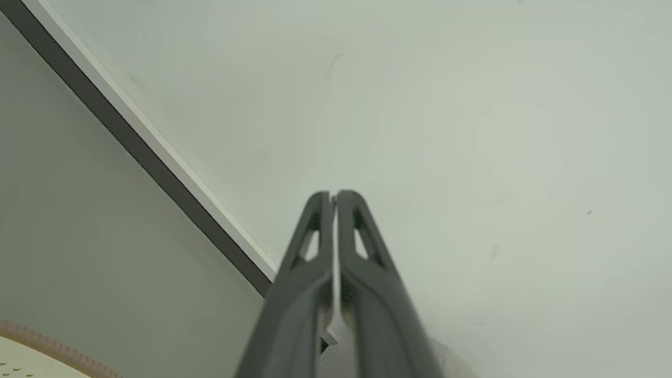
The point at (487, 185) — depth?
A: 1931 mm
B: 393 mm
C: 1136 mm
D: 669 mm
D
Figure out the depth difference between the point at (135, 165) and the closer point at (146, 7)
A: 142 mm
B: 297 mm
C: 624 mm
A
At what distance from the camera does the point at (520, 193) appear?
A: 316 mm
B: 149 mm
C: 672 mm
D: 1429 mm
C
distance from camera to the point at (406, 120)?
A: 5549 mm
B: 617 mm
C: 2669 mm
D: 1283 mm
B
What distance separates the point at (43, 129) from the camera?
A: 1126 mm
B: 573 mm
B
